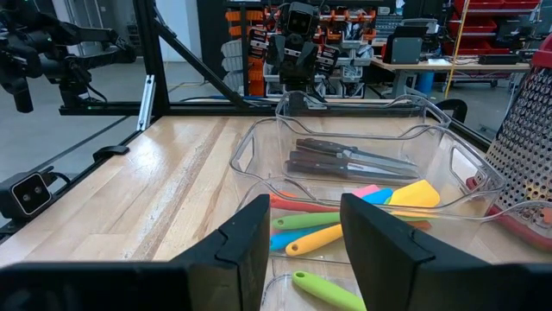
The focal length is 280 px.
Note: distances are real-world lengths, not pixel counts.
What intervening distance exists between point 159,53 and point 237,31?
248.1 cm

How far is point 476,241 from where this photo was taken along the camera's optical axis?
1.087 ft

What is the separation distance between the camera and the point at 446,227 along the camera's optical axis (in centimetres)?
31.0

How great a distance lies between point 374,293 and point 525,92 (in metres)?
0.381

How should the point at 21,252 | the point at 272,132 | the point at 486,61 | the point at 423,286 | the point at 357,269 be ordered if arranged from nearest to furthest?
the point at 423,286 → the point at 357,269 → the point at 21,252 → the point at 272,132 → the point at 486,61

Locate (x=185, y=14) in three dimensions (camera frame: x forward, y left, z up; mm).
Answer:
(4744, 1596, 2467)

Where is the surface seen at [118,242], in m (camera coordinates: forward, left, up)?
(0.328, 0.192, -0.104)

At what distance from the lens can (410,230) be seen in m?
0.072

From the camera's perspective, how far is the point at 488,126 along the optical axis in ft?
10.496

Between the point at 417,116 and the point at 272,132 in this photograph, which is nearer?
the point at 272,132

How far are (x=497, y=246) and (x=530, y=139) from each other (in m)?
0.130

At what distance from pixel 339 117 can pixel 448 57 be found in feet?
7.670

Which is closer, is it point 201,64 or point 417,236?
point 417,236

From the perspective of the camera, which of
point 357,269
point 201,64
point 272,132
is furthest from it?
point 201,64

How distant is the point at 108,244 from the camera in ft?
1.067

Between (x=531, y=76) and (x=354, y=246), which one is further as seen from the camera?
(x=531, y=76)

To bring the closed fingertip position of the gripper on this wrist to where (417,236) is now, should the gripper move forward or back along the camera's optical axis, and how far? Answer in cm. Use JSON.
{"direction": "back", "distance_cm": 4.2}

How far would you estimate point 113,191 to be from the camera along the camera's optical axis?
0.426 metres

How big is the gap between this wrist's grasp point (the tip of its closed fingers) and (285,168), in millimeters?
380

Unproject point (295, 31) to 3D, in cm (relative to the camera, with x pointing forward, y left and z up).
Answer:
(54.2, -3.6, 24.6)

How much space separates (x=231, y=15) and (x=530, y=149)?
10.012ft

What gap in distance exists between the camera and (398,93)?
2725 mm

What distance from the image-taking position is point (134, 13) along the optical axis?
65.3 centimetres

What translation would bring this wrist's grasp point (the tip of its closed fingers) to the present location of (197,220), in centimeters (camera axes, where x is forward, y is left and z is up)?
(25.6, 11.8, -6.8)

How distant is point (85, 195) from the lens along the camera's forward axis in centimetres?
41.4

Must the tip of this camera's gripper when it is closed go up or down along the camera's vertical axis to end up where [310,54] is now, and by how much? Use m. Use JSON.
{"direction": "up", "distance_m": 0.217}

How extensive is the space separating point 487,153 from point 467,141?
0.806 feet
